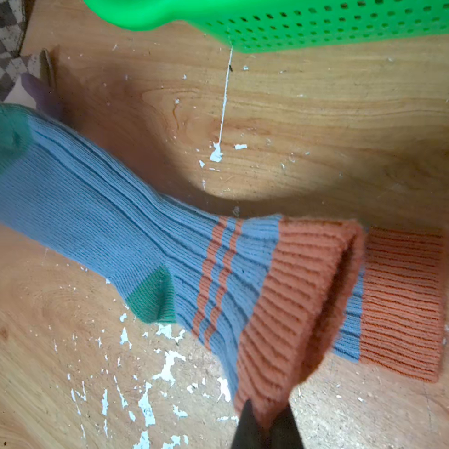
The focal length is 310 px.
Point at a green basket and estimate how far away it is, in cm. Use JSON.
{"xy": [446, 6], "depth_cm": 13.6}
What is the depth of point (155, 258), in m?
0.23
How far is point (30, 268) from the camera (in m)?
0.32
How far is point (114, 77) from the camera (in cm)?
28.1
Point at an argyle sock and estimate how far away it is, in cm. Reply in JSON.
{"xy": [391, 335], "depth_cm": 17.4}
